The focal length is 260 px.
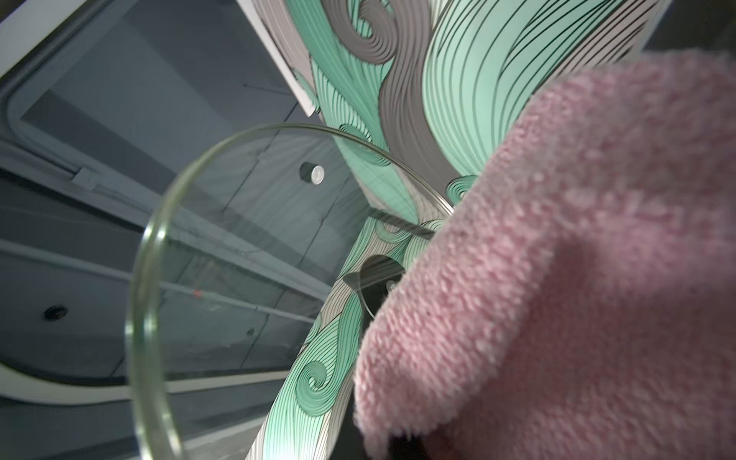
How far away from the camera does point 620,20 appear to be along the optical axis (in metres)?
0.242

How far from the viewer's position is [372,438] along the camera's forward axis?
64mm

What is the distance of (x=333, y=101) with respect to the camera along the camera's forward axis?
58.5cm

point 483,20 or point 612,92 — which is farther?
point 483,20

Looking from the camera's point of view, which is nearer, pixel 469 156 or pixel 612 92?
pixel 612 92

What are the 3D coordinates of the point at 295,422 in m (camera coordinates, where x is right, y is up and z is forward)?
(-0.221, -0.507, 0.721)

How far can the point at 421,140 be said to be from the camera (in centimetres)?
53.6

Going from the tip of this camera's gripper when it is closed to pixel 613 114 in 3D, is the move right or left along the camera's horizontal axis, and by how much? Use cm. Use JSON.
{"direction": "right", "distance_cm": 4.8}

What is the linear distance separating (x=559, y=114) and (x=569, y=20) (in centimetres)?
31.2

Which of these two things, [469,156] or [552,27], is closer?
[552,27]

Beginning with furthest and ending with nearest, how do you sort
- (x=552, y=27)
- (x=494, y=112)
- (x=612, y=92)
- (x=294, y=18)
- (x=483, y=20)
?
(x=294, y=18), (x=494, y=112), (x=483, y=20), (x=552, y=27), (x=612, y=92)

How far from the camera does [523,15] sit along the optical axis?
0.279m

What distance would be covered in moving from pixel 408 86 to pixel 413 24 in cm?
9.5

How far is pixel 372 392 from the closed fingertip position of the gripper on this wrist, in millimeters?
33

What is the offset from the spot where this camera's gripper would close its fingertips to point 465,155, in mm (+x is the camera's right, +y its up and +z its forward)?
(177, 182, 409)

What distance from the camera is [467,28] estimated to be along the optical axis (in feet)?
1.048

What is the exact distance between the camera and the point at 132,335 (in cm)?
8.9

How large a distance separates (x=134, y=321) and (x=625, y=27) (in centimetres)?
41.3

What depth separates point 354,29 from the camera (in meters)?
0.406

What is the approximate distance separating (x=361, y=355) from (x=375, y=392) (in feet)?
0.033

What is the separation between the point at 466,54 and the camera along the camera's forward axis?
345 mm

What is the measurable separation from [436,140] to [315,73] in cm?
28.3

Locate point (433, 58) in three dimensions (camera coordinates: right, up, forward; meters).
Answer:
(0.085, 0.229, 0.374)

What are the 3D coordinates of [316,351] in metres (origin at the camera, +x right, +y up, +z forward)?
(-0.177, -0.353, 0.788)

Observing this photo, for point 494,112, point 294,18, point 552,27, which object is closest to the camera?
point 552,27

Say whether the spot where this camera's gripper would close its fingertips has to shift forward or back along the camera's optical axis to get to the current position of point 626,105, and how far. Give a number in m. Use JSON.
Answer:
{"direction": "back", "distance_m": 0.043}

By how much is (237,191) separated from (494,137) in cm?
41.6
